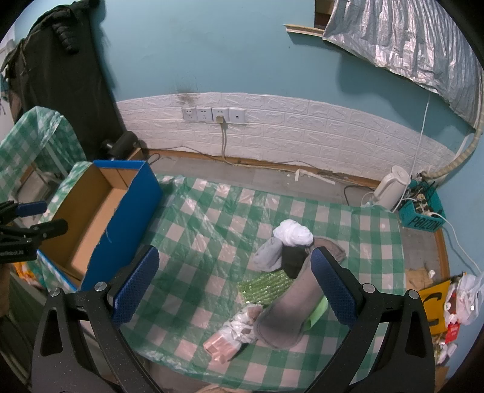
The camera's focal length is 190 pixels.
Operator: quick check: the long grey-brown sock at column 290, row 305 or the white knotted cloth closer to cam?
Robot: The long grey-brown sock
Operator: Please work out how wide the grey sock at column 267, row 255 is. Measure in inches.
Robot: Approximately 1.9 in
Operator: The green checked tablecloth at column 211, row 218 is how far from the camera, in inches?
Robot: Approximately 16.0 in
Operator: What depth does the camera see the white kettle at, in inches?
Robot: Approximately 24.9 in
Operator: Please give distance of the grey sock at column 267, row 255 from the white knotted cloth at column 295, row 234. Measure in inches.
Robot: Approximately 2.4 in
